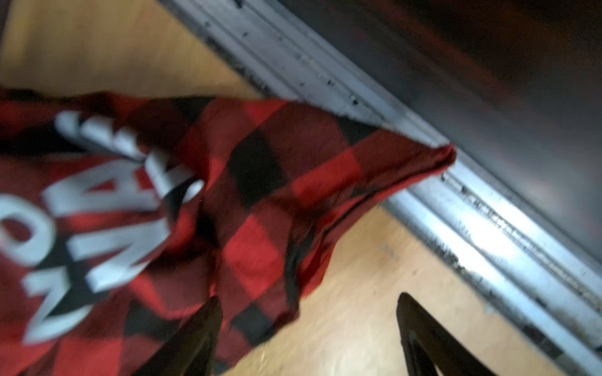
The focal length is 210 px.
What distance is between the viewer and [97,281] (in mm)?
98

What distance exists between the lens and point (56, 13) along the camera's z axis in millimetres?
177

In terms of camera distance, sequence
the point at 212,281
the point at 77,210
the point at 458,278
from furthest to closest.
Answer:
1. the point at 212,281
2. the point at 458,278
3. the point at 77,210

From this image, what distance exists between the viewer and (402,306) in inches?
3.62

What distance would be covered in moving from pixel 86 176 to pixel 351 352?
174 millimetres

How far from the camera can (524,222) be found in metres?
0.136

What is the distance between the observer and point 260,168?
127mm

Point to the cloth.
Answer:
(260,201)

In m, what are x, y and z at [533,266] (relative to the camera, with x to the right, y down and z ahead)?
(0.147, 0.049, 0.134)

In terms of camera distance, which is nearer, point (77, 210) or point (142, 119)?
point (77, 210)

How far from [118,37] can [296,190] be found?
7.31 inches

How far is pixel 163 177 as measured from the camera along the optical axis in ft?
0.348

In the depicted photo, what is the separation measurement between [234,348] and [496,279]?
17.9cm

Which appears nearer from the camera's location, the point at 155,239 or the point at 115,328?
the point at 155,239

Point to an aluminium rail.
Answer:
[425,185]

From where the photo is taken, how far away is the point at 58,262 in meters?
0.092

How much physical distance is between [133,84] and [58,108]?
0.073 m

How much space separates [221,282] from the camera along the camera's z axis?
0.142m

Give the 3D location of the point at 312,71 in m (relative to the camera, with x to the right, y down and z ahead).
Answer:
(0.007, -0.085, 0.170)
